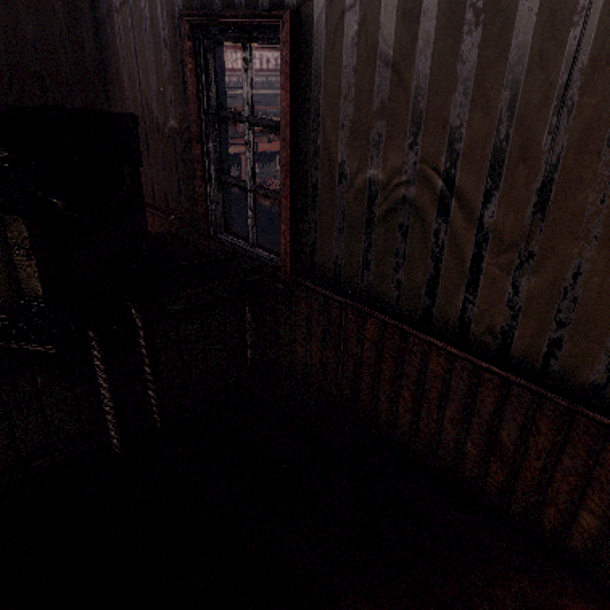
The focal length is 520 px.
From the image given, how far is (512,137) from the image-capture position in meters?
2.12

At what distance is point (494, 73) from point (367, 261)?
1.14 metres

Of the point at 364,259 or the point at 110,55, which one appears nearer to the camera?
the point at 364,259

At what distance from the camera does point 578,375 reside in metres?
2.18

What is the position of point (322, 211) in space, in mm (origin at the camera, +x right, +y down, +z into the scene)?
(114, -540, 3082)

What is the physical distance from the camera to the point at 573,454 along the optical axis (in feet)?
7.37

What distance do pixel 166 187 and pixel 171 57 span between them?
3.28ft

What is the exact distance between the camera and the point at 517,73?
6.71ft

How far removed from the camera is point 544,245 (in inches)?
84.2

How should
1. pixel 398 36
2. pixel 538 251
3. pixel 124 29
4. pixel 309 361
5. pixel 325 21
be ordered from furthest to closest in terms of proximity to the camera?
pixel 124 29, pixel 309 361, pixel 325 21, pixel 398 36, pixel 538 251

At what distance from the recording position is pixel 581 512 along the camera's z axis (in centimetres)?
229

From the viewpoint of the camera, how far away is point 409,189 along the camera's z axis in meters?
2.57

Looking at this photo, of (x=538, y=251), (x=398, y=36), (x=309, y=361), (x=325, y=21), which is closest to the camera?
(x=538, y=251)

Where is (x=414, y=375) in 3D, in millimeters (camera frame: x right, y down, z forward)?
(621, 404, 2846)

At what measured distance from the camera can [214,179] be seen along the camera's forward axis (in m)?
3.84

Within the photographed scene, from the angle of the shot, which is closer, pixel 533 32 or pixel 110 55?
pixel 533 32

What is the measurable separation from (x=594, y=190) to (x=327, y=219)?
4.87 ft

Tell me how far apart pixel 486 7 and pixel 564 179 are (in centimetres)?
74

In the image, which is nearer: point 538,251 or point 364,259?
point 538,251

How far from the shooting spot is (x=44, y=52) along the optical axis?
4225mm

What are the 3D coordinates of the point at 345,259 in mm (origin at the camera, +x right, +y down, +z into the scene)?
(246, -256, 3055)

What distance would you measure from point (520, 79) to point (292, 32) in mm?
1289

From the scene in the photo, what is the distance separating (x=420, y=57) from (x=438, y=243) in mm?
829
